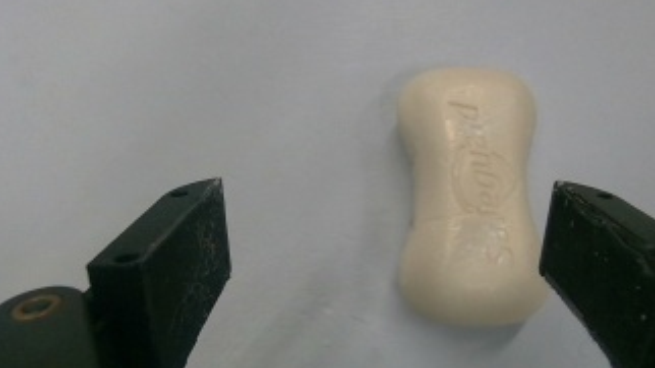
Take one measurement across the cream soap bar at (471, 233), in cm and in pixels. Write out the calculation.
Physical size ≈ 9.1 cm
Endpoints: (470, 67), (473, 325)
Size in the image = √((473 − 470)² + (325 − 67)²) = 258 px
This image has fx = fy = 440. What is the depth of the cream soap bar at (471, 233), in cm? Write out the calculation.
Distance = focal length × physical size / size in the image = 440 × 9.1 / 258 = 15.5 cm
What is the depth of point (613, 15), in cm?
19.8
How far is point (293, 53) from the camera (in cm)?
18.9
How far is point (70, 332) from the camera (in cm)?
6.4
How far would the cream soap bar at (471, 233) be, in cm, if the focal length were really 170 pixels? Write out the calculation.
Distance = focal length × physical size / size in the image = 170 × 9.1 / 258 = 6.0 cm
